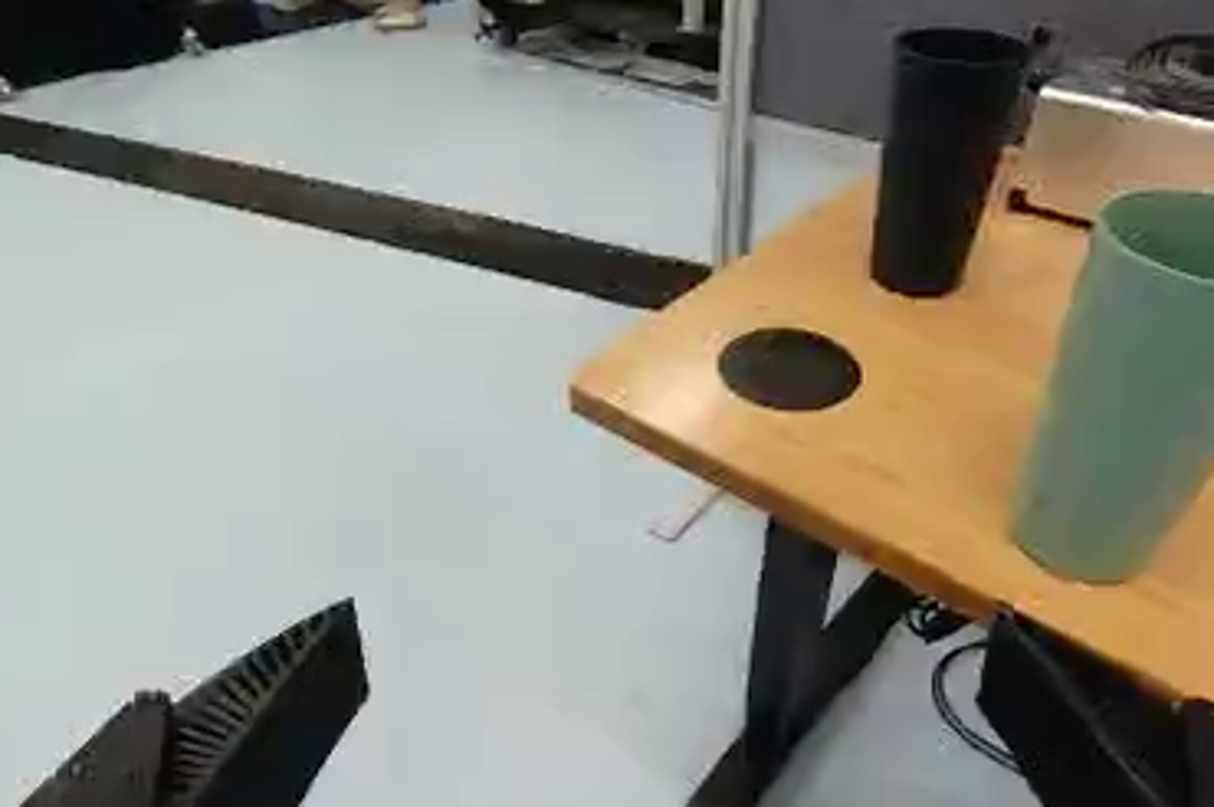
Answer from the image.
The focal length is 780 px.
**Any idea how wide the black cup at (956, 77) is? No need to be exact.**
0.07m.

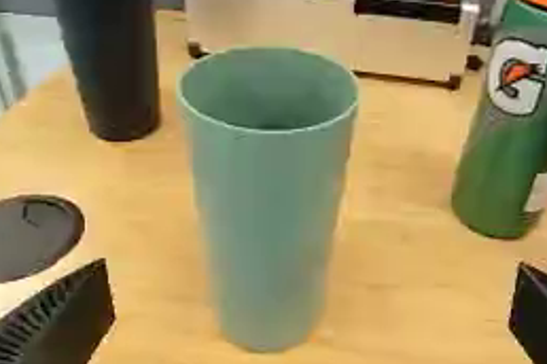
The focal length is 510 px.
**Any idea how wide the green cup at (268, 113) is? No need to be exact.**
0.07m.

